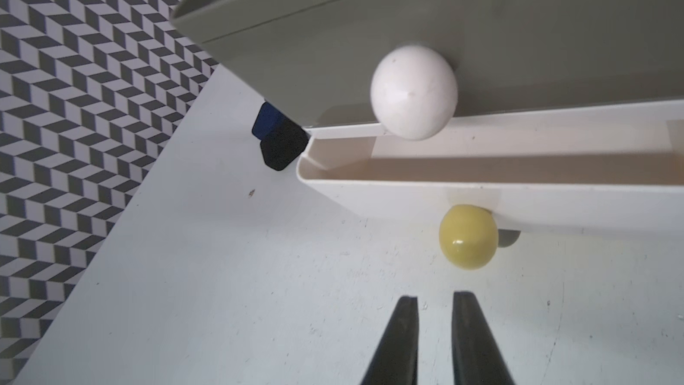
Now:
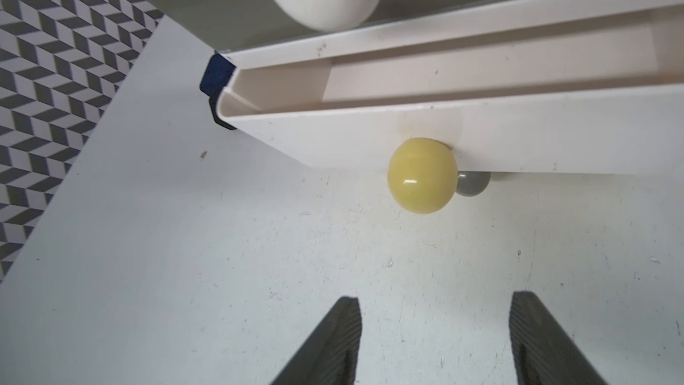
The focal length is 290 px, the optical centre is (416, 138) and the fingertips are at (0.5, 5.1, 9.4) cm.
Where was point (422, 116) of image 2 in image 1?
[472, 192]
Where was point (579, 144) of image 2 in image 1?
[603, 216]
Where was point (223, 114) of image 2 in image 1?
[302, 177]
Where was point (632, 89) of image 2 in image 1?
[645, 187]
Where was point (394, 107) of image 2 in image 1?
[450, 184]
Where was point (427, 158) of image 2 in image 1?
[473, 222]
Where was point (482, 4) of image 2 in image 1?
[522, 111]
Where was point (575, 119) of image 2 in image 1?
[599, 199]
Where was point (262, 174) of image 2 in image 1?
[304, 214]
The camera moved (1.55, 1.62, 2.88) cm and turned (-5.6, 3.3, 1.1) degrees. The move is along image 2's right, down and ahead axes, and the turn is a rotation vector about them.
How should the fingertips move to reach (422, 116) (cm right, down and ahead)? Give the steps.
Same point in image 1: (472, 192)
Lens distortion: small, but non-square pixels can throw off triangulation
Depth by eye: about 10.6 cm
Right of the camera = (x - centre x) * depth / focal length = (422 - 416) * 10.6 / 290 = 0.2 cm
Down from the camera = (y - centre y) * depth / focal length = (116 - 138) * 10.6 / 290 = -0.8 cm
Offset = (right, down, depth) - fingertips = (0.2, -0.8, 10.6) - (0.5, 5.1, 9.4) = (-0.3, -5.9, 1.2) cm
Between the fingers? no
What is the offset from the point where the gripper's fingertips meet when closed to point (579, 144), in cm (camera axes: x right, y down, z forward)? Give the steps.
Same point in image 1: (603, 216)
Lens distortion: small, but non-square pixels can throw off triangulation
Depth by eye: about 10.5 cm
Right of the camera = (x - centre x) * depth / focal length = (579 - 416) * 10.5 / 290 = 5.9 cm
Down from the camera = (y - centre y) * depth / focal length = (144 - 138) * 10.5 / 290 = 0.2 cm
Offset = (right, down, depth) - fingertips = (5.9, 0.2, 10.5) - (0.5, 5.1, 9.4) = (5.4, -4.9, 1.1) cm
Between the fingers? no
